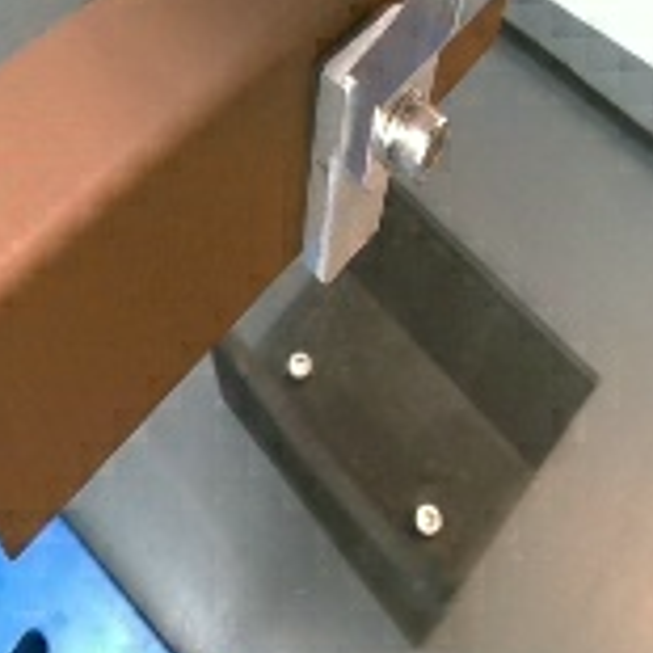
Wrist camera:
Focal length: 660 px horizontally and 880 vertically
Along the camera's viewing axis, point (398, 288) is 0.317 meters out.
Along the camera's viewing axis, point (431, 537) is 0.285 meters out.
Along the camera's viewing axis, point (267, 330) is 0.324 meters out.
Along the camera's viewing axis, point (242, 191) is 0.116 meters out.
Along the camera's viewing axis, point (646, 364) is 0.321 meters out.
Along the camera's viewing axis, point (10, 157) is 0.090 meters out.
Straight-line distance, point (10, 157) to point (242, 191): 0.040 meters.
